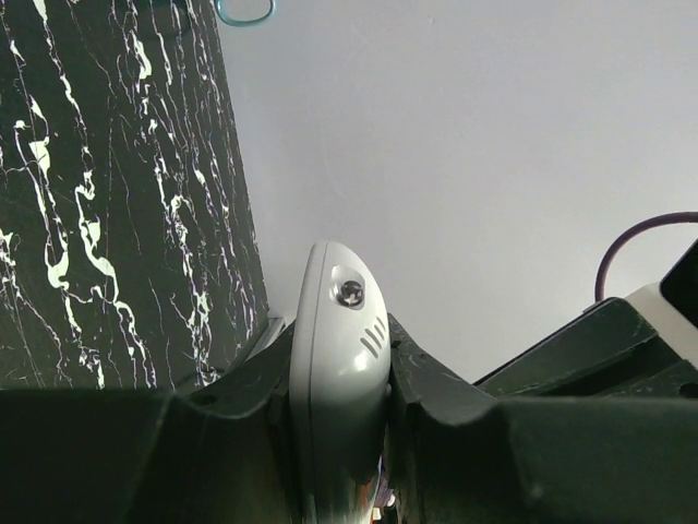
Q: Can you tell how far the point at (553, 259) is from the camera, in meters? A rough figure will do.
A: 0.76 m
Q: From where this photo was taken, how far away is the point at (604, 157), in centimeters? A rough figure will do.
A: 71 cm
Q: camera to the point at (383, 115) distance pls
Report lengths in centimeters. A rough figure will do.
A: 71 cm
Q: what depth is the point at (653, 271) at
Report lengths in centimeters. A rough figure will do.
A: 75 cm
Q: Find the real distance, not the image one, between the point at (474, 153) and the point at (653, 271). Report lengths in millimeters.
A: 386 mm
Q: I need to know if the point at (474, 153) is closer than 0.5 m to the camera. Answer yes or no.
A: no
